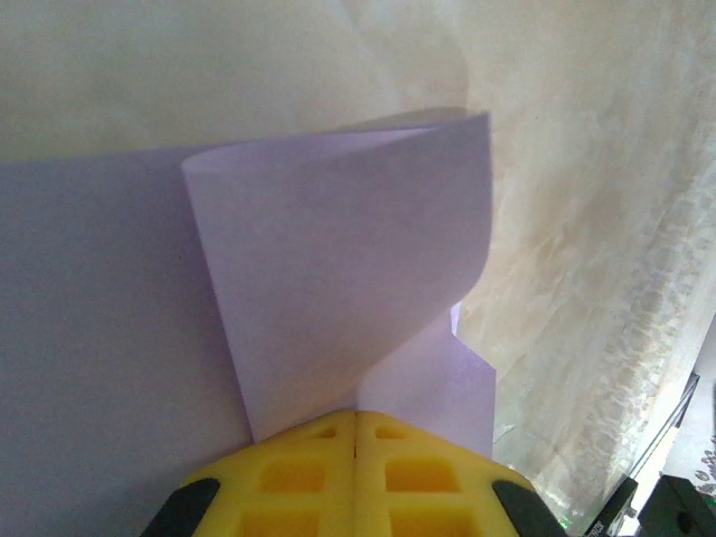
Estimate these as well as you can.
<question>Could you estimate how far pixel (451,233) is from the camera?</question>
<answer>about 96 mm</answer>
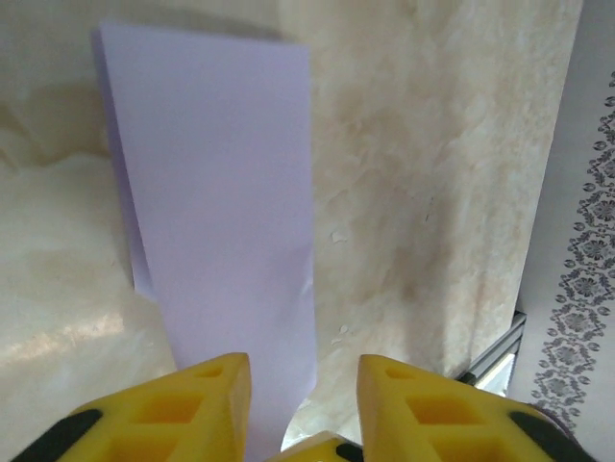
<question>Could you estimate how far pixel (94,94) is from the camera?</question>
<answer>about 131 mm</answer>
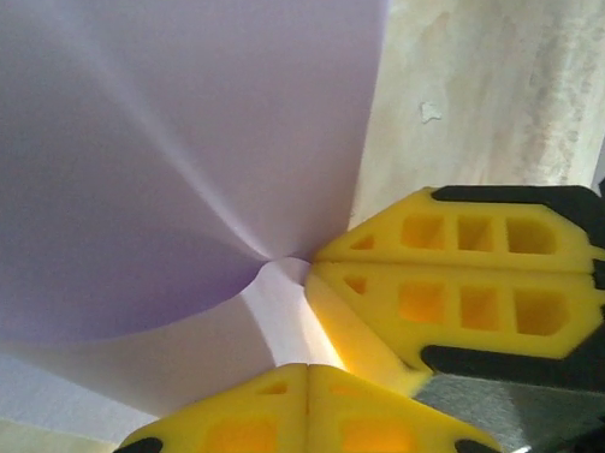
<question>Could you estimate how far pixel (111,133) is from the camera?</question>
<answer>about 72 mm</answer>
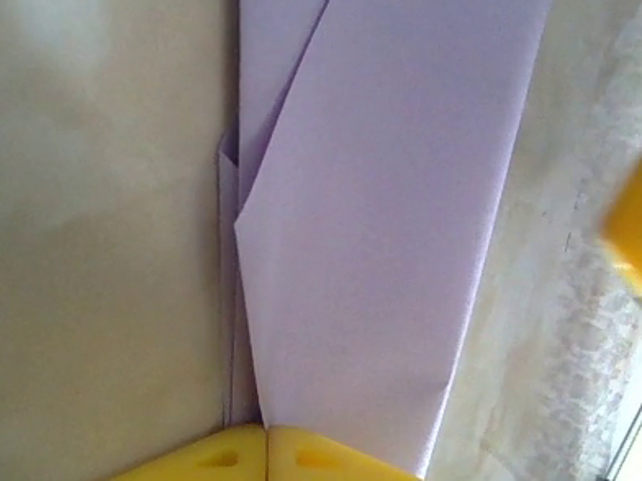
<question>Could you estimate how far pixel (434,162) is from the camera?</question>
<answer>about 92 mm</answer>
